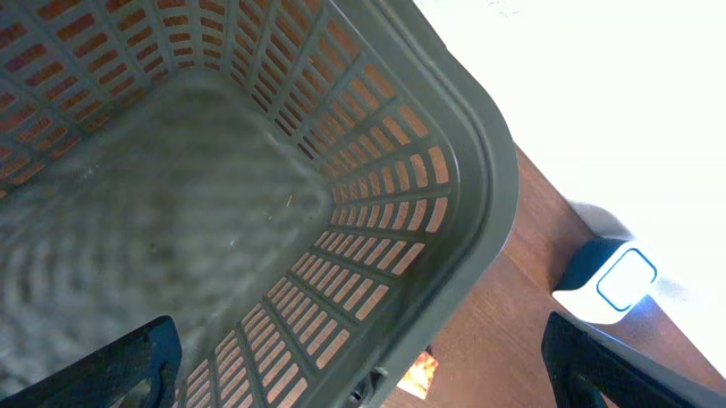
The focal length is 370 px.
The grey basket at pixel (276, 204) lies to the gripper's left.
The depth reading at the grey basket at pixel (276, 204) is 42.1 cm.
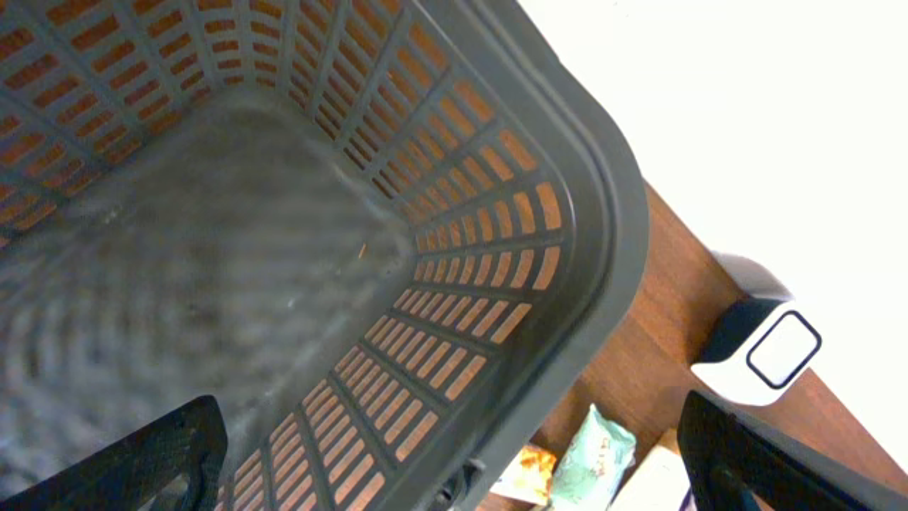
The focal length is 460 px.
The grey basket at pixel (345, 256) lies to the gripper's left.
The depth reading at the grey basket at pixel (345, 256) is 42.1 cm.
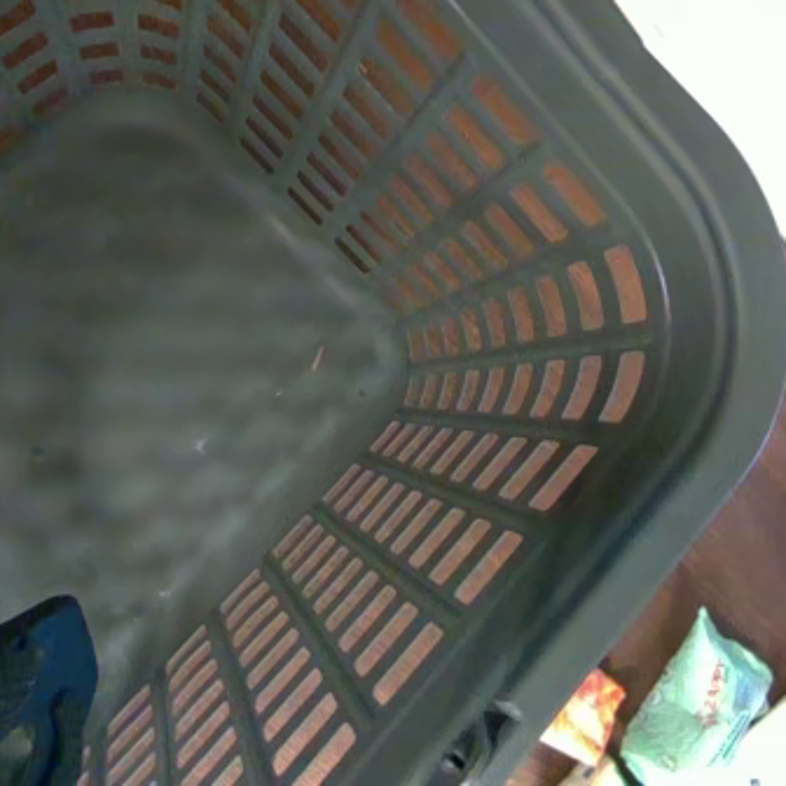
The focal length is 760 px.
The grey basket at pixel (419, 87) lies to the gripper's left.
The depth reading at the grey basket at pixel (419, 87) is 26.3 cm.
